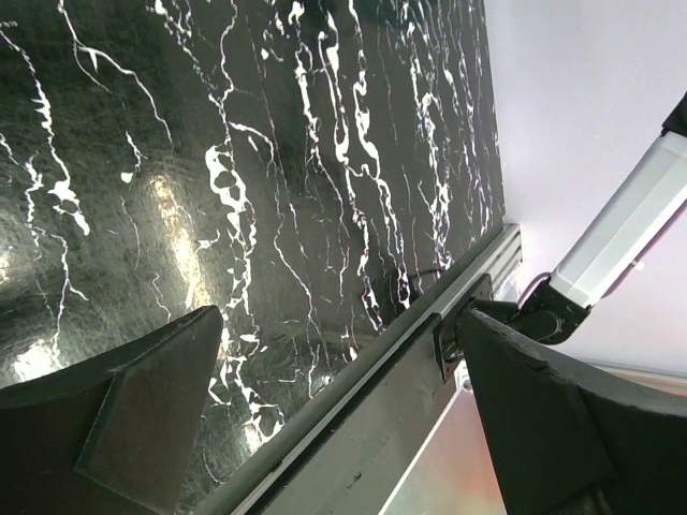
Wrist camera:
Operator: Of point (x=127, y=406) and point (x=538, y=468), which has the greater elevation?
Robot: Point (x=538, y=468).
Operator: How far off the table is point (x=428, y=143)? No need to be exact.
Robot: 0 mm.
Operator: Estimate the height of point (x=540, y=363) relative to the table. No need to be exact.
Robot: 200 mm.
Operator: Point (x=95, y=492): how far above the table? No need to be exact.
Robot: 140 mm.
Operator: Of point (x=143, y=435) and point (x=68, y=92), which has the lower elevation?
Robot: Point (x=68, y=92).
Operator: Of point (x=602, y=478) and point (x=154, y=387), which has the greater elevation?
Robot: Point (x=602, y=478).
